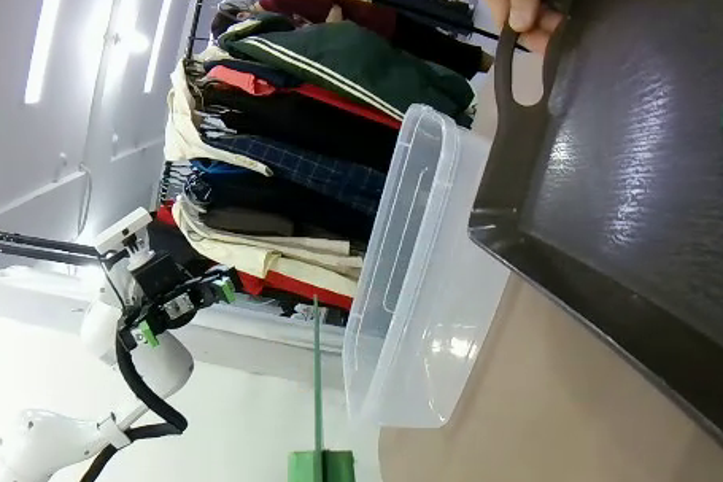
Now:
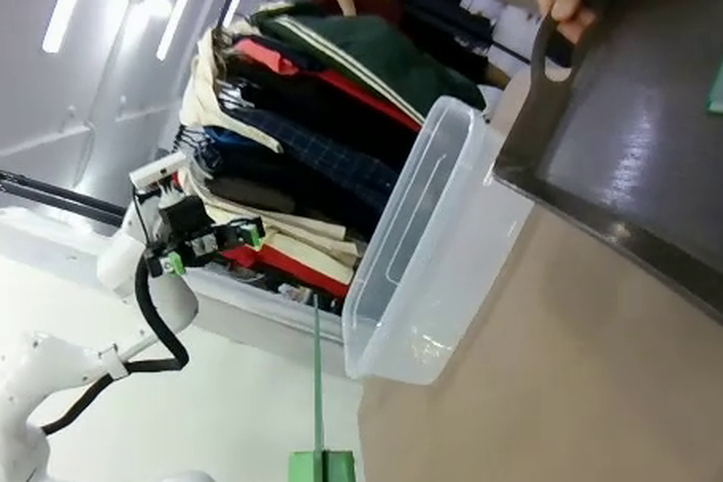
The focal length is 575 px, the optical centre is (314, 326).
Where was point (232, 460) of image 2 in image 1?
out of view
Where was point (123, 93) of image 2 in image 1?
[114, 131]
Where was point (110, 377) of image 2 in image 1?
[113, 447]
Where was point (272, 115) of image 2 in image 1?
[257, 138]
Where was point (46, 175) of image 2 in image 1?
[46, 227]
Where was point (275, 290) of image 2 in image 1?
[291, 311]
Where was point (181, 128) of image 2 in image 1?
[168, 164]
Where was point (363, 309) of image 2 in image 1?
[363, 344]
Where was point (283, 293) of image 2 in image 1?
[300, 313]
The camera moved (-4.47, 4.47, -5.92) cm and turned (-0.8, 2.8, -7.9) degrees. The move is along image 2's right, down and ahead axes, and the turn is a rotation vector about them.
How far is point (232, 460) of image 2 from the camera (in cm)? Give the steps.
In image 1: out of view, so can't triangulate
Depth ≈ 211.0 cm
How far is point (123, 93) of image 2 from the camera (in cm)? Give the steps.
In image 1: (114, 131)
Lens distortion: too large to triangulate
Depth ≈ 438.9 cm
